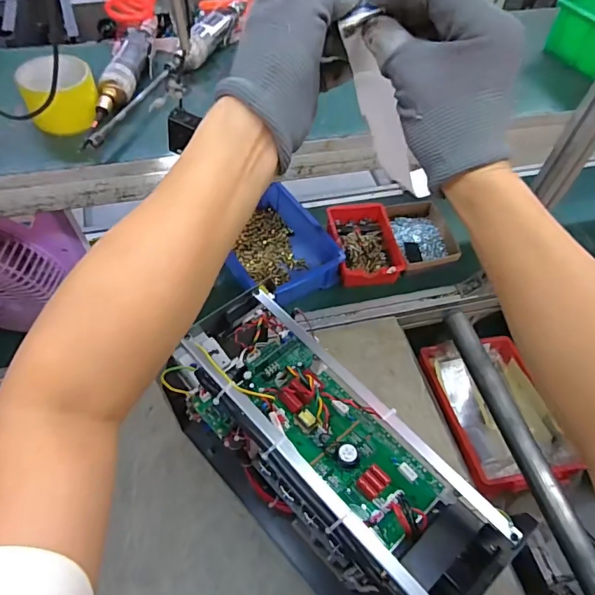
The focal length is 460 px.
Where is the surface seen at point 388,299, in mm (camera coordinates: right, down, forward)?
(198, 7, 1006)

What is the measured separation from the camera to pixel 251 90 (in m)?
0.280

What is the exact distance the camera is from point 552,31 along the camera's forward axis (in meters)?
0.809

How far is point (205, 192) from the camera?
0.915 ft

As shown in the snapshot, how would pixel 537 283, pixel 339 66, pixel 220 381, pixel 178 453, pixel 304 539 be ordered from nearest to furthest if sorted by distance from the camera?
pixel 537 283 < pixel 339 66 < pixel 220 381 < pixel 304 539 < pixel 178 453

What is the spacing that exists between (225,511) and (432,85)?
66.8 centimetres

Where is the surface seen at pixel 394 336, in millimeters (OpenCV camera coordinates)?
(196, 82, 929)

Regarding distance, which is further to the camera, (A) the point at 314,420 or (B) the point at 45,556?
(A) the point at 314,420

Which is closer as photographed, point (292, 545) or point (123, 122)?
point (123, 122)

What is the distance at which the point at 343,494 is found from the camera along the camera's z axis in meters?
0.504

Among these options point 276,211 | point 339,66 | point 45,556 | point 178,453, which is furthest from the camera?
point 276,211

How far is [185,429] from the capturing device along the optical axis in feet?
2.509

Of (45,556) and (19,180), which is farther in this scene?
(19,180)

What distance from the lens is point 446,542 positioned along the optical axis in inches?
18.83

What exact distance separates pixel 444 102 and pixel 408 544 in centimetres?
42.8

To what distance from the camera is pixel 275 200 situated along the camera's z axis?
1.088 metres

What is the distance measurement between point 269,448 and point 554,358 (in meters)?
0.300

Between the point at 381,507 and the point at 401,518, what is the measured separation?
3.2 centimetres

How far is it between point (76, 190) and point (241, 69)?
1.275ft

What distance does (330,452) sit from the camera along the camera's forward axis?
0.523 meters

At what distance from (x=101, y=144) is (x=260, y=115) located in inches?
14.92

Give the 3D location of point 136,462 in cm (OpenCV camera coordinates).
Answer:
(-26.9, 27.5, 73.4)

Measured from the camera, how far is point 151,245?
0.264m
